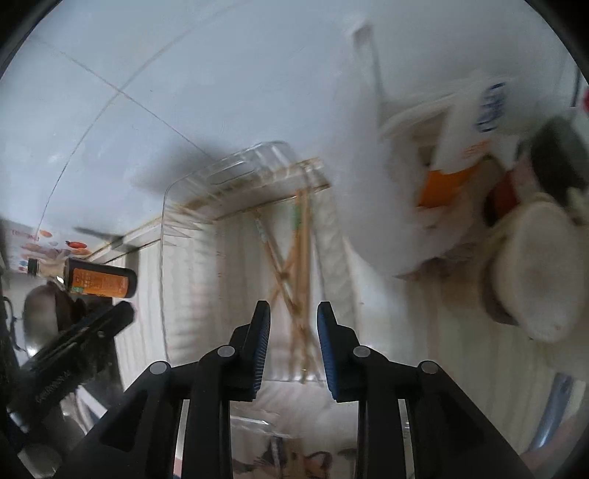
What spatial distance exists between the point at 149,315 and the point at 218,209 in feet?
0.784

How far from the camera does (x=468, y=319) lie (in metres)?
0.188

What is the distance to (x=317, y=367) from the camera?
0.234 meters

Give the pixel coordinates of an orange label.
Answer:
[99, 282]

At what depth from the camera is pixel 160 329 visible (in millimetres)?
323

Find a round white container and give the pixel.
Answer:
[533, 276]

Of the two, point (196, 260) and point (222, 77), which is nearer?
point (222, 77)

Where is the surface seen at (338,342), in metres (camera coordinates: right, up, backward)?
(0.018, -0.037, -0.085)

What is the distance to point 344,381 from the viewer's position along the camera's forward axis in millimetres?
65

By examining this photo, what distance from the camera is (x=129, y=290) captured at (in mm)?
354

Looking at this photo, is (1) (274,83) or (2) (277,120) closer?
(1) (274,83)

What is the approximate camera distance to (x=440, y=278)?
208 mm

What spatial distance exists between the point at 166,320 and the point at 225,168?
0.869ft

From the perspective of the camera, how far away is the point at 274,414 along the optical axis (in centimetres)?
23.6

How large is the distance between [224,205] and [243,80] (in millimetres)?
182

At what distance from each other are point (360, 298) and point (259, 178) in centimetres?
17.6

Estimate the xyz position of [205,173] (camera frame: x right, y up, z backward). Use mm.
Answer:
(-96, 83, -223)

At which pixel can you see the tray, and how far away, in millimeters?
[220, 170], 223 millimeters

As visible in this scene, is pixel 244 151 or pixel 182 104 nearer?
pixel 182 104

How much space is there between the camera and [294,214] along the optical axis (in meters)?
0.279
